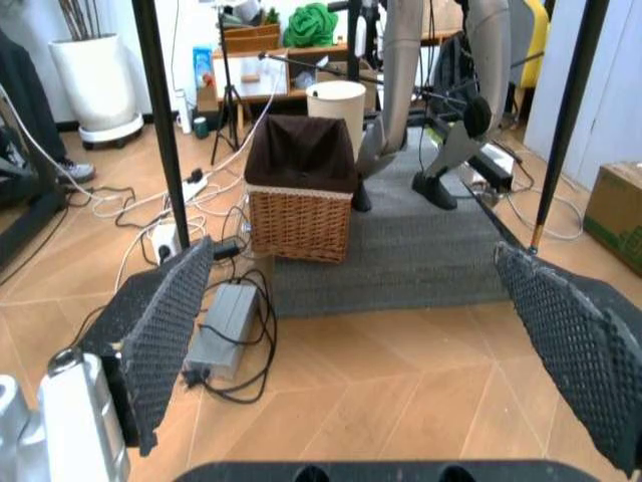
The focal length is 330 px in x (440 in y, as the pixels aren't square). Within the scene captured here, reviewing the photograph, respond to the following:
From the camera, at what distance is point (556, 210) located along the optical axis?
142.6 cm

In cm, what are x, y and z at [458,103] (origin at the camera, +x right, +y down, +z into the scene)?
(86.8, -63.8, 201.8)

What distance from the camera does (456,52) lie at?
7.103 ft

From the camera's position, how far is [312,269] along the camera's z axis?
40.45 inches

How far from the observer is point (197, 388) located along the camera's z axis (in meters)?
0.88

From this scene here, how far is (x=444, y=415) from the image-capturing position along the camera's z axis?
2.631ft

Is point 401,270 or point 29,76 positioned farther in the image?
point 29,76

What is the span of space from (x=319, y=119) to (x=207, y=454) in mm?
930

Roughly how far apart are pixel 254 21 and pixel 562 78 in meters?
1.79

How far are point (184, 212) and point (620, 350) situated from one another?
1.08 metres

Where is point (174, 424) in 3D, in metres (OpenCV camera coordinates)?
(-0.368, 0.347, 0.813)

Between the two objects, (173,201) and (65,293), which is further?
(65,293)

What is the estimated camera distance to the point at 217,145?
2146mm

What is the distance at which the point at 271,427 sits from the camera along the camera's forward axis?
31.49 inches

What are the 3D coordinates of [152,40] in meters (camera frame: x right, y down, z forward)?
(-0.401, -0.361, 0.776)

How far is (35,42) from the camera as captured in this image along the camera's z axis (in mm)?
2323

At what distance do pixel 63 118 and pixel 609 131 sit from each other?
3509 mm

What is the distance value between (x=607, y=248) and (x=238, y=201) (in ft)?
5.08

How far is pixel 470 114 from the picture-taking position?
40.49 inches

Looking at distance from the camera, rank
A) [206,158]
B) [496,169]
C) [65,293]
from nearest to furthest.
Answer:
[65,293], [496,169], [206,158]

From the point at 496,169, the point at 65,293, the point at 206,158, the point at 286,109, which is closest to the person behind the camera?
the point at 65,293

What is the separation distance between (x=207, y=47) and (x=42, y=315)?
164.5 centimetres

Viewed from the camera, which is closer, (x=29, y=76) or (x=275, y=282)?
(x=275, y=282)
